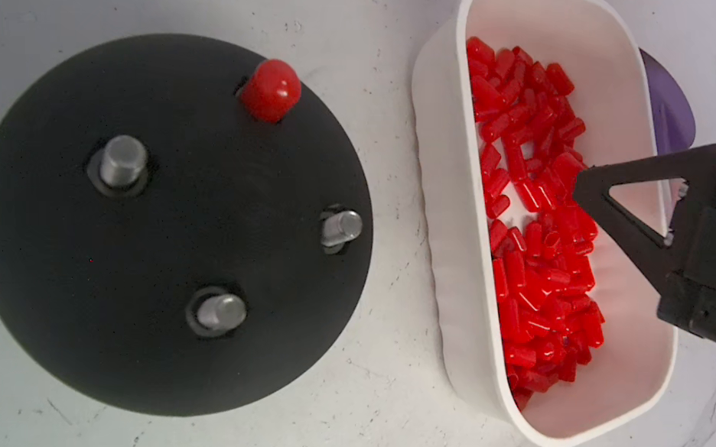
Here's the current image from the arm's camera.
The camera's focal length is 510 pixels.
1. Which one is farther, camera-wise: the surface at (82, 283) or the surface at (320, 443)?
the surface at (320, 443)
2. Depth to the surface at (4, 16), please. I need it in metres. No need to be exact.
0.24 m
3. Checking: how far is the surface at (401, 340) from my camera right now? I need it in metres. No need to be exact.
0.29 m
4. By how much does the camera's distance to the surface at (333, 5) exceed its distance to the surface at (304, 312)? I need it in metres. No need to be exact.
0.15 m
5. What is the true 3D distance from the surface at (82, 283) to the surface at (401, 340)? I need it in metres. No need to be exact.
0.18 m
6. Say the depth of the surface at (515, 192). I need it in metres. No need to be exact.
0.34 m
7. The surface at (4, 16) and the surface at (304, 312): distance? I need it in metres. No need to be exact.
0.17 m
